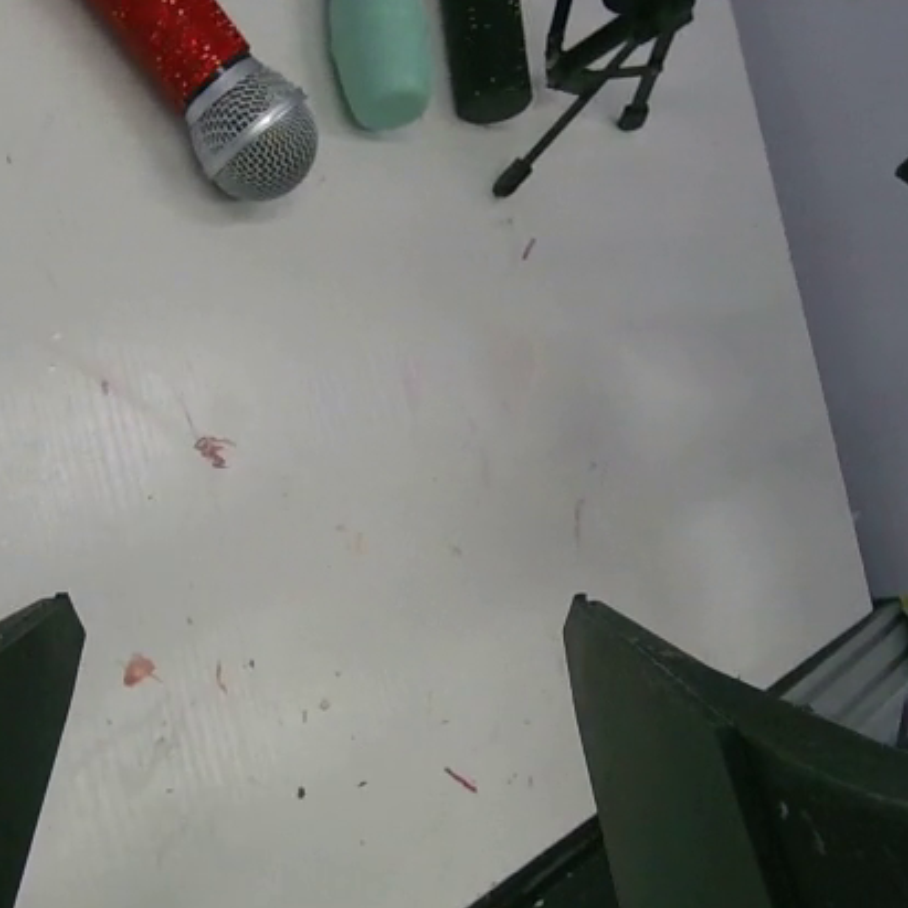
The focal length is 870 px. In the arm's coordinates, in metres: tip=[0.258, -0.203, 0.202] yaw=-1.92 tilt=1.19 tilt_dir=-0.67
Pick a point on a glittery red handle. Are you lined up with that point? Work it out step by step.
Glittery red handle: pixel (162, 14)
Spot straight below the gripper: (1, 655)
Offset right in the image ~ 0.026 m
Offset up in the image ~ 0.237 m
Image right, in the arm's axes = (cos(yaw), sin(yaw)) = (cos(-1.92), sin(-1.92)) = (-0.342, -0.940)
Image up, in the arm's axes = (-sin(yaw), cos(yaw)) = (0.940, -0.342)
Move = offset right * image right + offset up * image up = 0.026 * (-0.342, -0.940) + 0.237 * (0.940, -0.342) = (0.214, -0.105) m
New position = tip + move = (0.258, -0.203) + (0.214, -0.105) = (0.472, -0.308) m
Distance to move = sqrt(0.214**2 + (-0.105)**2) = 0.238 m
Lined up (within 0.02 m)? 0.238 >= 0.02, so no
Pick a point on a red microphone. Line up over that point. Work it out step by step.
Red microphone: pixel (250, 124)
Spot straight below the gripper: (1, 655)
Offset right in the image ~ 0.060 m
Offset up in the image ~ 0.201 m
Image right, in the arm's axes = (cos(yaw), sin(yaw)) = (cos(-1.92), sin(-1.92)) = (-0.342, -0.940)
Image up, in the arm's axes = (-sin(yaw), cos(yaw)) = (0.940, -0.342)
Move = offset right * image right + offset up * image up = 0.060 * (-0.342, -0.940) + 0.201 * (0.940, -0.342) = (0.168, -0.125) m
New position = tip + move = (0.258, -0.203) + (0.168, -0.125) = (0.426, -0.328) m
Distance to move = sqrt(0.168**2 + (-0.125)**2) = 0.209 m
Lined up before the move (within 0.02 m)? 0.209 >= 0.02, so no
